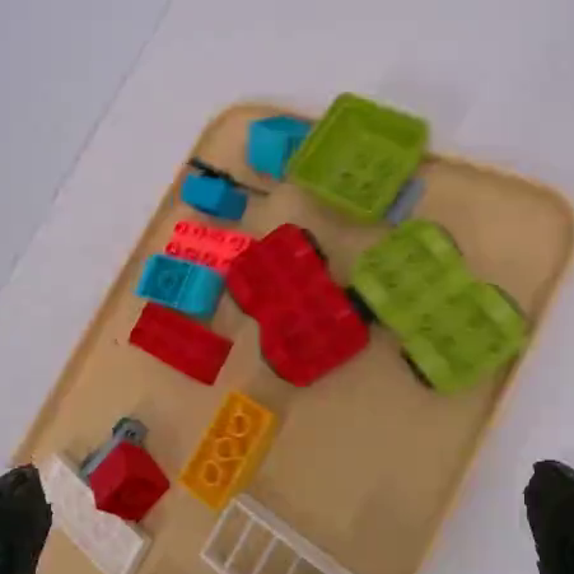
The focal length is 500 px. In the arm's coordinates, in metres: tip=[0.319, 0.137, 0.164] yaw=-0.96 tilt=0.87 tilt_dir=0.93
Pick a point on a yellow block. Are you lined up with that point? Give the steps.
Yellow block: pixel (229, 449)
Spot straight below the gripper: (414, 493)
Offset right in the picture: about -0.103 m
Offset up in the picture: about 0.026 m
Picture right, in the arm's axes = (cos(yaw), sin(yaw)) = (cos(-0.96), sin(-0.96)) = (0.574, -0.819)
Picture up, in the arm's axes = (-sin(yaw), cos(yaw)) = (0.819, 0.574)
Move = offset right * picture right + offset up * picture up = -0.103 * (0.574, -0.819) + 0.026 * (0.819, 0.574) = (-0.038, 0.099) m
New position = tip + move = (0.319, 0.137) + (-0.038, 0.099) = (0.281, 0.236) m
Distance to move = sqrt((-0.038)^2 + 0.099^2) = 0.106 m
Lined up (within 0.02 m)? 0.106 >= 0.02, so no
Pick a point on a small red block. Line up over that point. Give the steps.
Small red block: pixel (127, 481)
Spot straight below the gripper: (414, 493)
Offset right in the picture: about -0.164 m
Offset up in the picture: about 0.008 m
Picture right, in the arm's axes = (cos(yaw), sin(yaw)) = (cos(-0.96), sin(-0.96)) = (0.574, -0.819)
Picture up, in the arm's axes = (-sin(yaw), cos(yaw)) = (0.819, 0.574)
Move = offset right * picture right + offset up * picture up = -0.164 * (0.574, -0.819) + 0.008 * (0.819, 0.574) = (-0.088, 0.139) m
New position = tip + move = (0.319, 0.137) + (-0.088, 0.139) = (0.231, 0.276) m
Distance to move = sqrt((-0.088)^2 + 0.139^2) = 0.165 m
Lined up before moving (within 0.02 m)? 0.165 >= 0.02, so no
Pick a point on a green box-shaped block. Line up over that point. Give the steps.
Green box-shaped block: pixel (358, 155)
Spot straight below the gripper: (414, 493)
Offset right in the picture: about -0.011 m
Offset up in the picture: about 0.194 m
Picture right, in the arm's axes = (cos(yaw), sin(yaw)) = (cos(-0.96), sin(-0.96)) = (0.574, -0.819)
Picture up, in the arm's axes = (-sin(yaw), cos(yaw)) = (0.819, 0.574)
Move = offset right * picture right + offset up * picture up = -0.011 * (0.574, -0.819) + 0.194 * (0.819, 0.574) = (0.153, 0.120) m
New position = tip + move = (0.319, 0.137) + (0.153, 0.120) = (0.472, 0.257) m
Distance to move = sqrt(0.153^2 + 0.120^2) = 0.194 m
Lined up before moving (within 0.02 m)? 0.194 >= 0.02, so no
